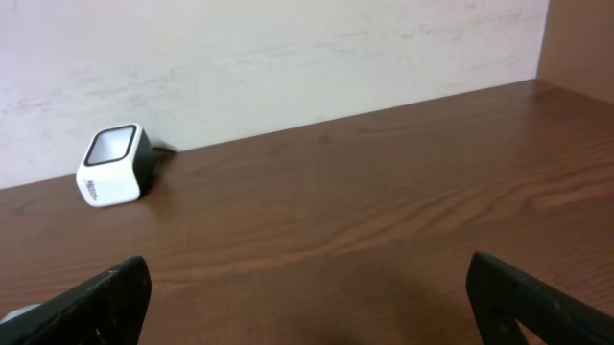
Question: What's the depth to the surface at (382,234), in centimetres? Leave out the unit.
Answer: 33.1

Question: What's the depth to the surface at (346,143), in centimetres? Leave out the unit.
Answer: 52.8

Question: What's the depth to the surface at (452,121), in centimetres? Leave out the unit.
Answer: 52.8

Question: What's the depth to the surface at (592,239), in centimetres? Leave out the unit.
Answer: 27.6

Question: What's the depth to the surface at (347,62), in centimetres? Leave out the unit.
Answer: 56.0

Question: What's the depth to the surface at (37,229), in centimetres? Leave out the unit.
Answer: 46.5

